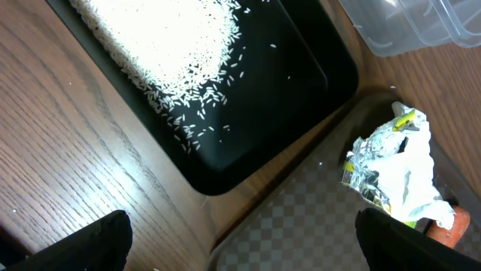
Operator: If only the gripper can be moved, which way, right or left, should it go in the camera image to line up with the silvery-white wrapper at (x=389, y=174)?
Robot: right
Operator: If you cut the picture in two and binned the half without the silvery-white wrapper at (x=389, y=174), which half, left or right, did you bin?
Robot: left
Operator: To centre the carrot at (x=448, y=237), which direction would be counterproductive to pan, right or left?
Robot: left
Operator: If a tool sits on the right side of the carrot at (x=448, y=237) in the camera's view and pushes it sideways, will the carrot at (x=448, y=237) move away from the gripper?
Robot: no
